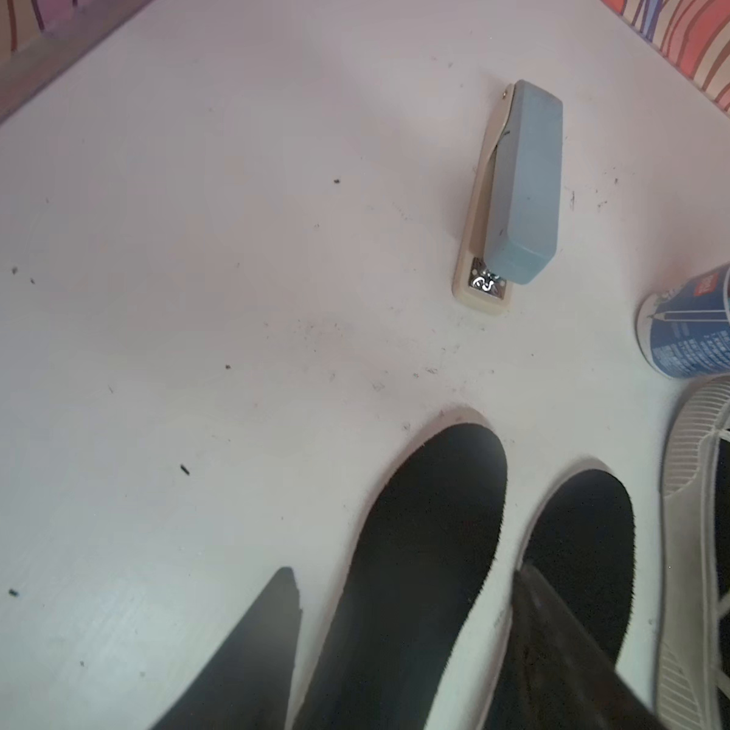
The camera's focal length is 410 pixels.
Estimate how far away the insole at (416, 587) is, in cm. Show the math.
Physical size ~ 7.6 cm
Opposite edges: (350, 564), (471, 606)
Apparent size = sqrt((471 - 350)**2 + (606 - 564)**2) = 128 px
Depth = focal length * physical size / apparent size = 410 * 7.6 / 128 = 24.3 cm
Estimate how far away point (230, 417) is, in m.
0.23
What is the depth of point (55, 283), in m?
0.21
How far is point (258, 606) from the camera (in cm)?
7.9
